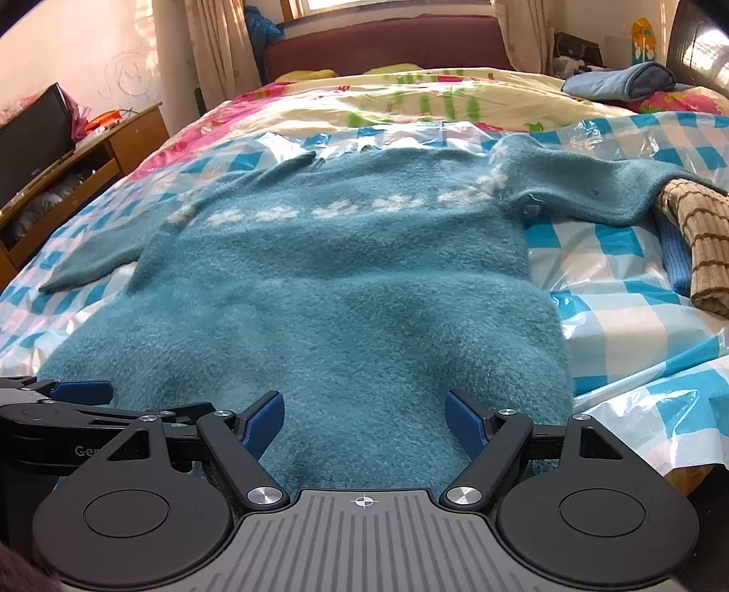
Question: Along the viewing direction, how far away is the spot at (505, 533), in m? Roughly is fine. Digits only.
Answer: 0.04

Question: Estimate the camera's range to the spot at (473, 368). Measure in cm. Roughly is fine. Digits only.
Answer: 16

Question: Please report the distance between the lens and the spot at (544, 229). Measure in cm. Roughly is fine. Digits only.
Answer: 30

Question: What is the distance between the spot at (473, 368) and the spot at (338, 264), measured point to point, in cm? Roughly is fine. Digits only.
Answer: 18

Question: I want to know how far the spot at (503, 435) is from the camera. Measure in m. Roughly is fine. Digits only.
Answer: 0.08

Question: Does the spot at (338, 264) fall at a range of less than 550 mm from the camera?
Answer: yes

